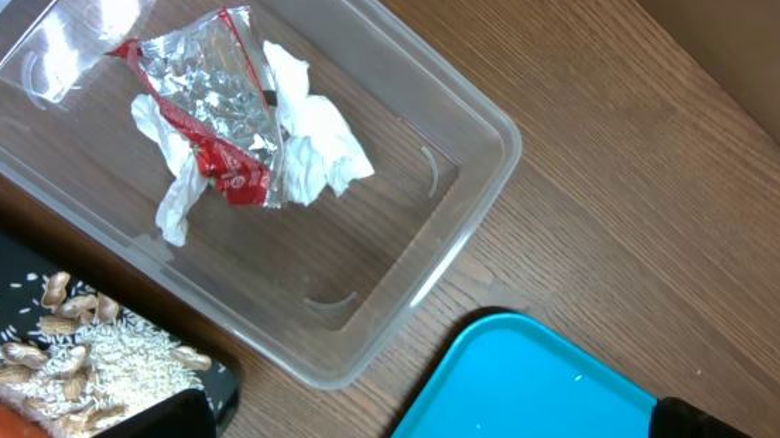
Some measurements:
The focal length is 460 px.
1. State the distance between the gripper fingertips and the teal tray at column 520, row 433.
Something like 30.0cm.
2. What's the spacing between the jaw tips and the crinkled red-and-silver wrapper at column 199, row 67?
Roughly 26.6cm.
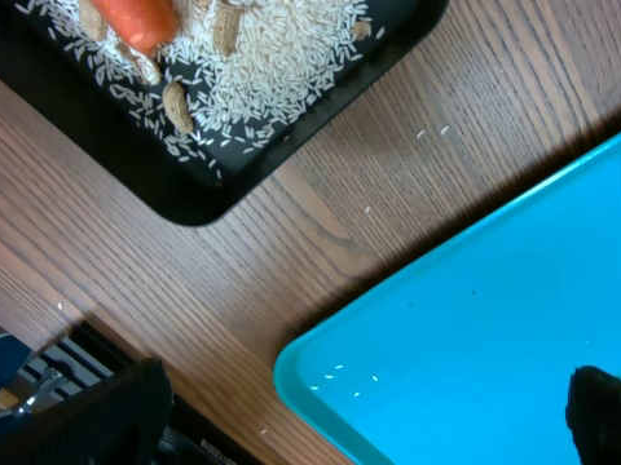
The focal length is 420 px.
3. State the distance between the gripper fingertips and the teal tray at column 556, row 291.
Something like 22.8cm.
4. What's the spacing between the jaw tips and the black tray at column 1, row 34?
Roughly 26.5cm.
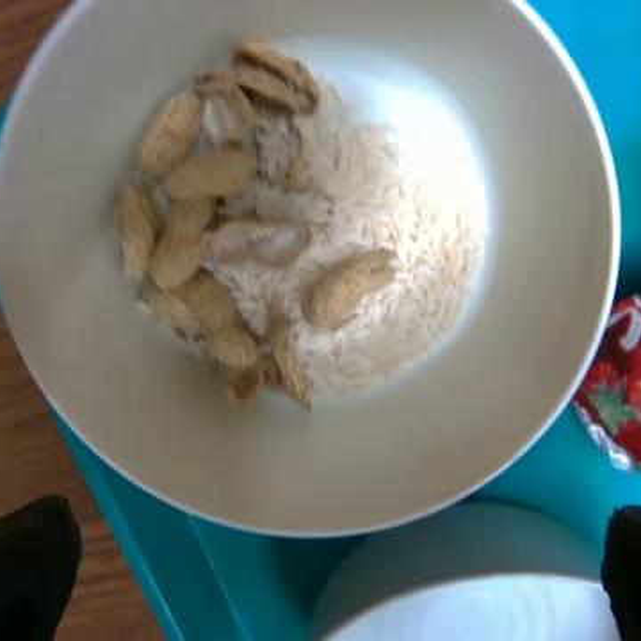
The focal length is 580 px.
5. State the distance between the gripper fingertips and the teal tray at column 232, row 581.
Something like 11.2cm.
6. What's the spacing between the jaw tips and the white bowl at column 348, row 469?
Roughly 4.5cm.
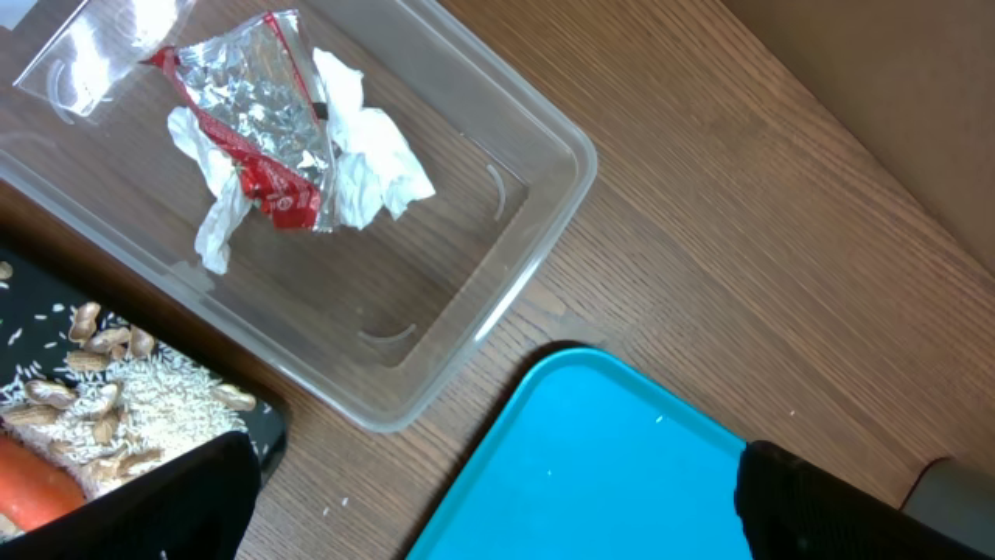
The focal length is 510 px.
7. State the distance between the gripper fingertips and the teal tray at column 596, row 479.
Something like 30.0cm.
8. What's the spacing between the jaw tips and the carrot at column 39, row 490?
Roughly 33.3cm.
